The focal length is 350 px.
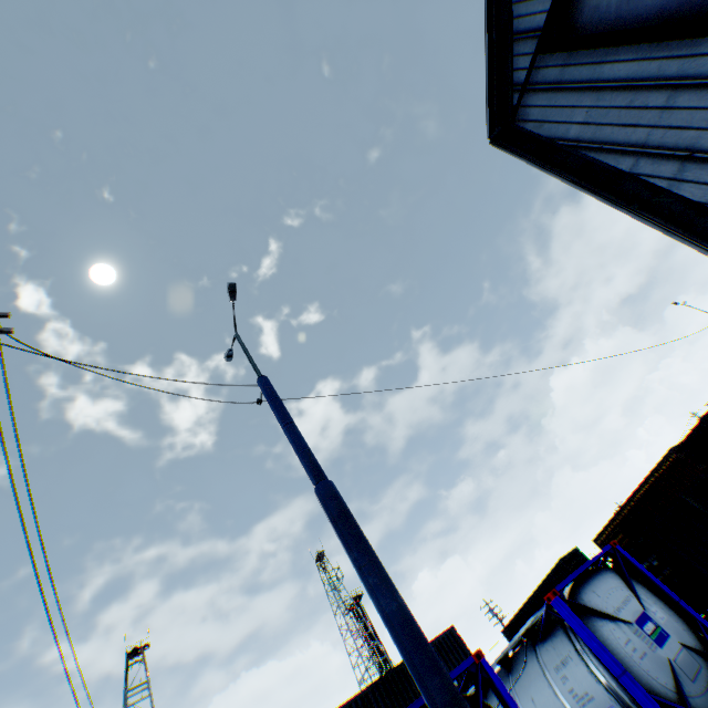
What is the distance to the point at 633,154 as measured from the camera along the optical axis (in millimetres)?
8375

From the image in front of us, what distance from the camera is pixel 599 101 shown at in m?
8.85

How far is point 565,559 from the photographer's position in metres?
29.1

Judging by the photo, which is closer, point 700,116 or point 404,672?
point 700,116

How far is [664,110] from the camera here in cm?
784

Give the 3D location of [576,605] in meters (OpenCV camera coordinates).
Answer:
(4.65, 5.25, 7.38)

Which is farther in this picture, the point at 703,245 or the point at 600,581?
the point at 600,581

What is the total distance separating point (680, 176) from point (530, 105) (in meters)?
4.67

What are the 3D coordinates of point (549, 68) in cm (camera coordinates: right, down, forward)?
(538, -788, 976)

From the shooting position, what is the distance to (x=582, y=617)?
731cm

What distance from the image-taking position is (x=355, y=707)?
52.9 feet

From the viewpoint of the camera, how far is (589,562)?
827 cm

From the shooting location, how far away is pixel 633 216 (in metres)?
8.18

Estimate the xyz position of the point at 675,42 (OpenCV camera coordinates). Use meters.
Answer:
(6.89, -6.67, 7.59)

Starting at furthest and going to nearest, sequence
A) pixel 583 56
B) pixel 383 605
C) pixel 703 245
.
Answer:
pixel 583 56 > pixel 703 245 > pixel 383 605

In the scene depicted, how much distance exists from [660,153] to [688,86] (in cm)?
124

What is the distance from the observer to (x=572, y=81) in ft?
30.6

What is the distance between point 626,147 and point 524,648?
12.3m

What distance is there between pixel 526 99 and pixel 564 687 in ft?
48.3

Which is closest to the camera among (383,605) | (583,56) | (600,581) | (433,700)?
(433,700)

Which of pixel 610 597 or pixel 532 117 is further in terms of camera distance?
pixel 532 117

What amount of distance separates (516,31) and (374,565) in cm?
1427

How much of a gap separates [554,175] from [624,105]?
73.7 inches
